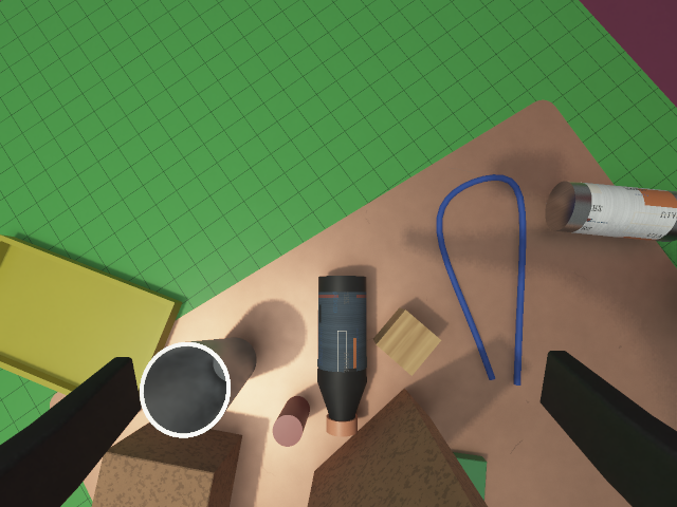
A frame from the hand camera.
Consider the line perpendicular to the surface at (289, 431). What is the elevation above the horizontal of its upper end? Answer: 90 deg
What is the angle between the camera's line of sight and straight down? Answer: 7 deg
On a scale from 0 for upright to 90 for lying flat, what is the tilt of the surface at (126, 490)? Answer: 90 deg
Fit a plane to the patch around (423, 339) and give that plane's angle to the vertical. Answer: 90 deg
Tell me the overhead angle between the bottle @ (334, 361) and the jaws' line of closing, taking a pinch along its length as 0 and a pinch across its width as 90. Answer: 89 deg
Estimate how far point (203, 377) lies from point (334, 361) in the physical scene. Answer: 5.2 inches
